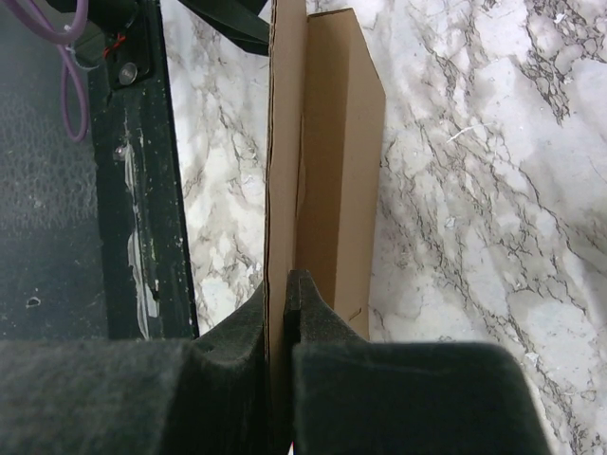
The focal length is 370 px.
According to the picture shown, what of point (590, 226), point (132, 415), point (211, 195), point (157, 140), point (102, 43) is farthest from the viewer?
point (102, 43)

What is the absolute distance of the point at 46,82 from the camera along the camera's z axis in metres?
0.546

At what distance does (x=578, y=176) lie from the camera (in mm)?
292

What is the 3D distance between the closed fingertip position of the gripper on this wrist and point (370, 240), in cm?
18.4

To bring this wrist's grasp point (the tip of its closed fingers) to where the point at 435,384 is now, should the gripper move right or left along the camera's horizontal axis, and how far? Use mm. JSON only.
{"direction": "right", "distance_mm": 18}

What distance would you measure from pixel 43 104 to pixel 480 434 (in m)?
0.683

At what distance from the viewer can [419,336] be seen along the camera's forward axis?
1.060 ft

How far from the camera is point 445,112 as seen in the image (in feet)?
1.099

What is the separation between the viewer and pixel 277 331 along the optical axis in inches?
3.34

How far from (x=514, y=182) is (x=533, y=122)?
2.06 inches

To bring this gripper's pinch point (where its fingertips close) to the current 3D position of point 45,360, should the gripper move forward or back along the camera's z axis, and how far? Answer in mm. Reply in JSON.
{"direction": "back", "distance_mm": 116}

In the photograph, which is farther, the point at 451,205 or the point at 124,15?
the point at 124,15

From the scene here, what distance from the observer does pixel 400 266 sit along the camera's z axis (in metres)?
0.335

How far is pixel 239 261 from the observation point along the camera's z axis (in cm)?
39.7

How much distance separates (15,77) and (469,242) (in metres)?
0.692

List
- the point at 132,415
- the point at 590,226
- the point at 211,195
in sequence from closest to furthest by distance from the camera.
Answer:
1. the point at 132,415
2. the point at 590,226
3. the point at 211,195

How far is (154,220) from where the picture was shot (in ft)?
1.462

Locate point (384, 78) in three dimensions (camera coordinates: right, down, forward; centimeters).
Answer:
(7.7, -14.6, 35.9)

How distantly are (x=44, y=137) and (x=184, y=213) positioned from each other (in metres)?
0.286

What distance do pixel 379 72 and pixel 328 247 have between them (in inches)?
9.30

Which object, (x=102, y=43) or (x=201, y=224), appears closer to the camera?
(x=201, y=224)

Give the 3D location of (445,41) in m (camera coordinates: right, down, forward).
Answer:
(0.129, -0.174, 0.341)

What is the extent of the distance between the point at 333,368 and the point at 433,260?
12.33 inches

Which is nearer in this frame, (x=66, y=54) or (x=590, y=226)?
(x=590, y=226)

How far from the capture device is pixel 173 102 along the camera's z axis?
455 millimetres

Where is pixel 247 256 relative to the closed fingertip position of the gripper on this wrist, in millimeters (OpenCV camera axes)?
(-54, 10, 244)

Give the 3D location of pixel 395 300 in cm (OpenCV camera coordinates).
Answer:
(8.0, 6.3, 33.4)
